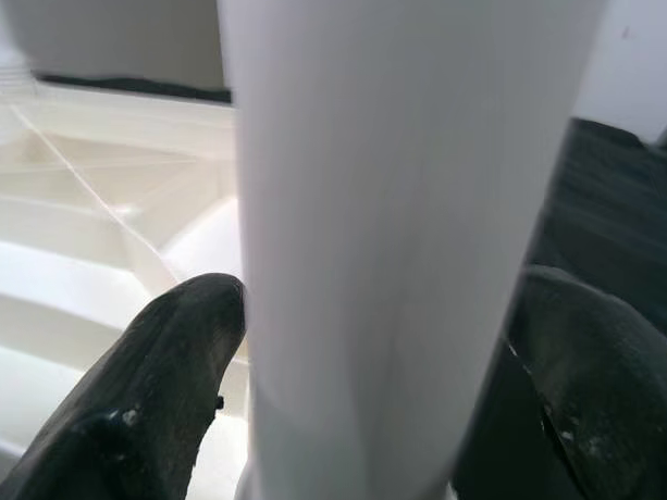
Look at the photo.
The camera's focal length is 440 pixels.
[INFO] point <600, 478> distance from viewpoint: 6.5 cm
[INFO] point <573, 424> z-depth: 7.4 cm
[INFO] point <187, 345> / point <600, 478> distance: 6.6 cm
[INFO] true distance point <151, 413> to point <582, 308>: 6.8 cm
